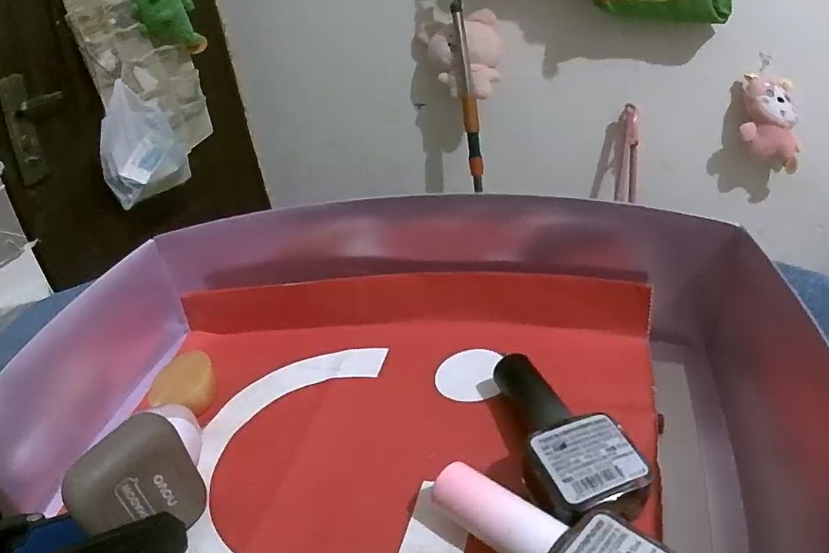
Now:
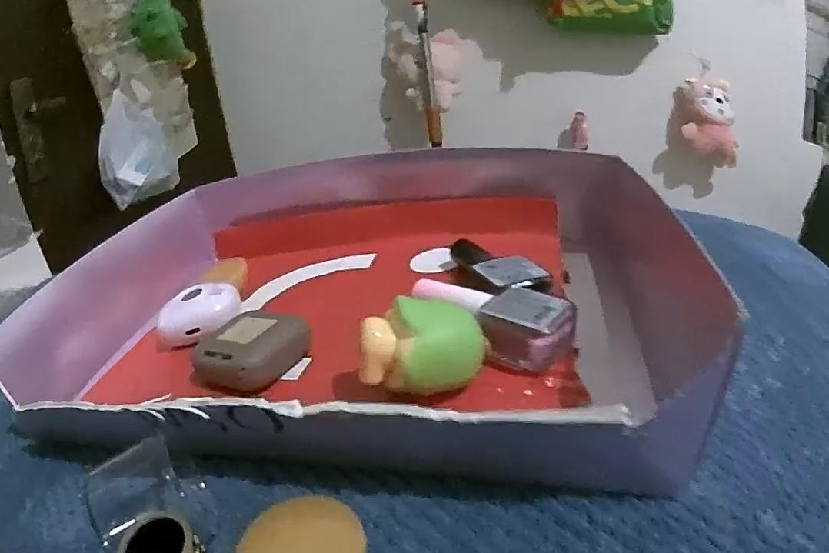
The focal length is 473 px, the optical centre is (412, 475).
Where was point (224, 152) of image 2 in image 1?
[244, 140]
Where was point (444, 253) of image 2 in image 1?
[486, 363]
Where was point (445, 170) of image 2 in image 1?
[492, 222]
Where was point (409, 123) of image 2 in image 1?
[443, 110]
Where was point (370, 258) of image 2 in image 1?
[380, 358]
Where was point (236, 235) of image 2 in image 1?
[210, 301]
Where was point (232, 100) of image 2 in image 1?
[251, 84]
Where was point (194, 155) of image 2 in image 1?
[209, 145]
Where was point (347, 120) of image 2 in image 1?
[376, 106]
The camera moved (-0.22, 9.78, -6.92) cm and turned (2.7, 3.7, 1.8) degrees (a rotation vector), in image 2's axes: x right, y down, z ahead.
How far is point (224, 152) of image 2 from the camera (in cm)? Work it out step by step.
In image 1: (244, 140)
Lens distortion: too large to triangulate
Estimated depth ≈ 114.8 cm
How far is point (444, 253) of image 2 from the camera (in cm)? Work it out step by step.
In image 1: (486, 363)
Lens distortion: too large to triangulate
Estimated depth ≈ 27.4 cm
